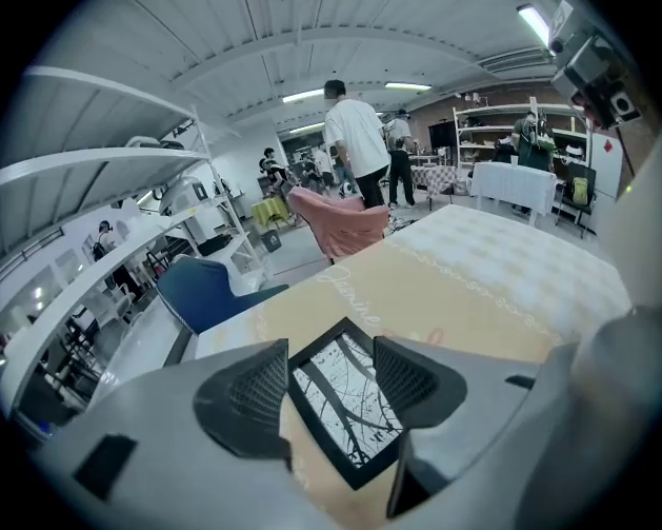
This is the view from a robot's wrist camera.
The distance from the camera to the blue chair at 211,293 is 658 millimeters.
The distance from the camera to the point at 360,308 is 230 millimeters.
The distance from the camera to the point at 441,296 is 204 millimeters.
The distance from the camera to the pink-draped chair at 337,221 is 1027 millimeters.
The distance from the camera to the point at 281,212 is 2488 millimeters.
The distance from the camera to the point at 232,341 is 226 millimeters.
